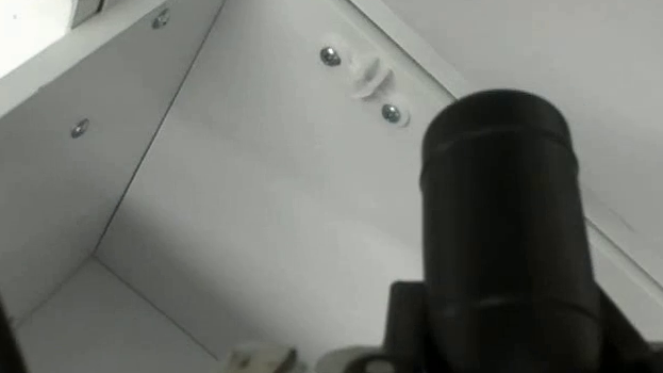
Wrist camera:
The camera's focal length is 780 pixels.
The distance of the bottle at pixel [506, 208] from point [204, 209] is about 26.3 centimeters.
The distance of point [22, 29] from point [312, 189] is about 14.2 centimeters.
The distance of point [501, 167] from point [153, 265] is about 33.0 centimeters.
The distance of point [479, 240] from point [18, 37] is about 16.6 centimeters.
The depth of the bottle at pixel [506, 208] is 15.2 centimeters.
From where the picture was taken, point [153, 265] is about 45.4 centimeters away.
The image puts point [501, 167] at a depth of 15.9 centimeters.
